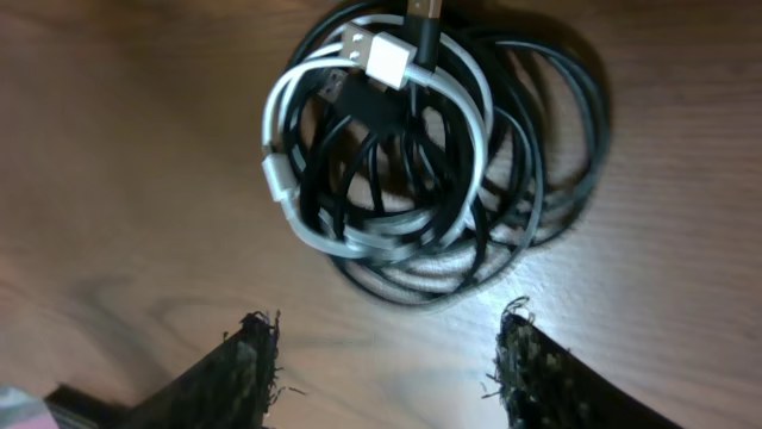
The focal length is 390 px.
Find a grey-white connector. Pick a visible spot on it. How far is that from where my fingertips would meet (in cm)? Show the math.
Where the fingertips would meet: at (376, 354), depth ~ 9.5 cm
Grey-white connector: at (382, 53), depth ~ 12.4 cm
Forward = object depth - fingertip depth = 12.4 - 9.5 = 2.9 cm
Right of the fingertips ~ 0.2 cm
Down from the fingertips ~ -8.6 cm
Distance = sqrt(forward**2 + right**2 + down**2) = sqrt(2.9**2 + 0.2**2 + (-8.6)**2) = 9.1 cm
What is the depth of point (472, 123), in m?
0.132
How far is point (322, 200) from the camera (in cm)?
17.6
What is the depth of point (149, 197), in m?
0.262
